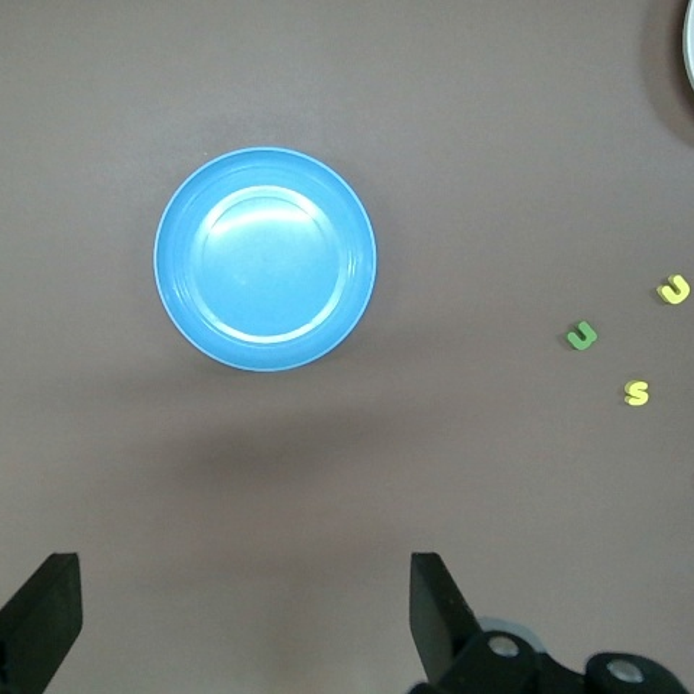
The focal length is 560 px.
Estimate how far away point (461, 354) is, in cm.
54.5
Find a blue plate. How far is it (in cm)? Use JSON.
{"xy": [266, 253], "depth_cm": 51.3}
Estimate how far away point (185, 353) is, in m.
0.53
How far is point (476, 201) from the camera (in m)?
0.52
